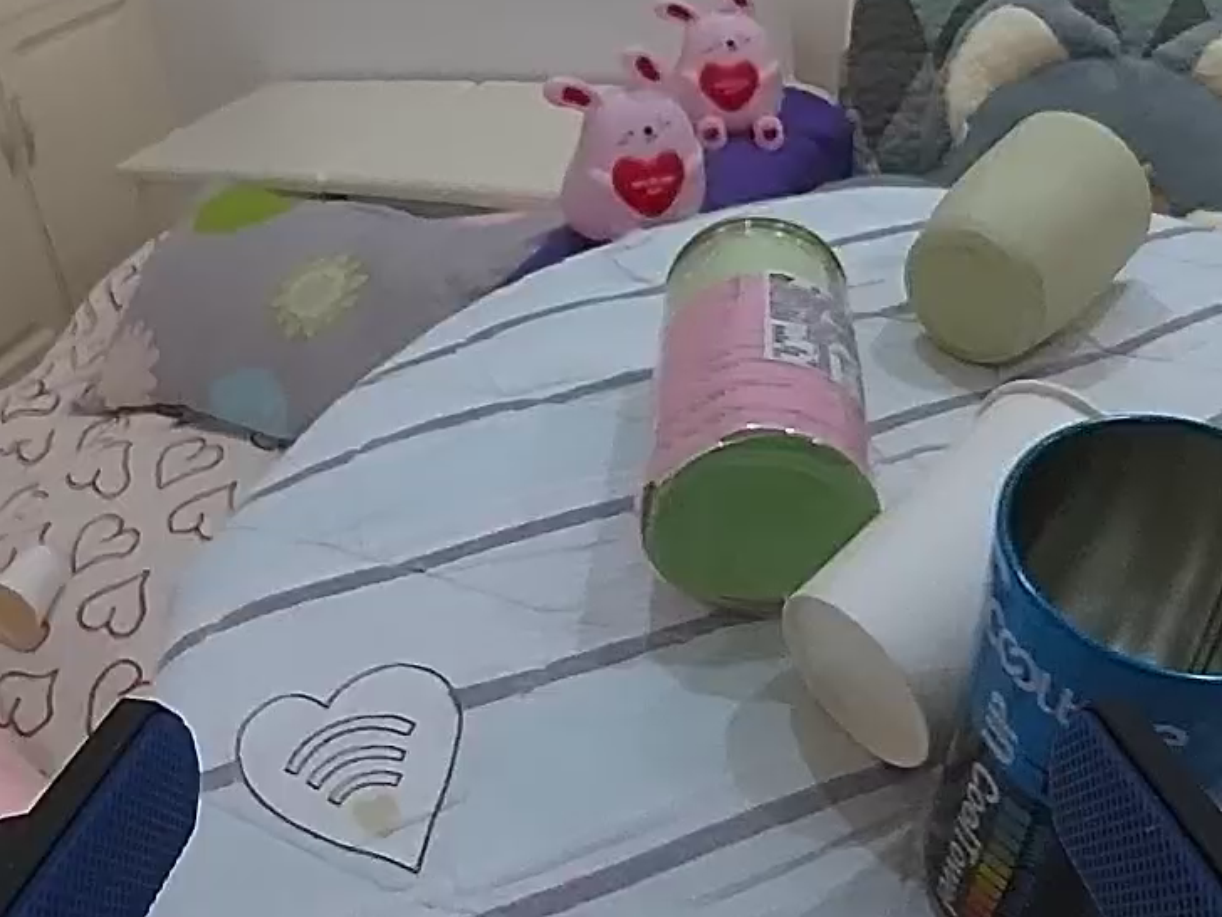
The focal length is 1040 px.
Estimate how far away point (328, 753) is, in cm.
25.6
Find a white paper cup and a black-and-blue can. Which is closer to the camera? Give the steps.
White paper cup: pixel (877, 635), depth ≈ 21.7 cm
Black-and-blue can: pixel (1165, 566), depth ≈ 17.6 cm
Depths: 17.6 < 21.7
Answer: black-and-blue can
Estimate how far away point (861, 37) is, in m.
1.047
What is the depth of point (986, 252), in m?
0.356
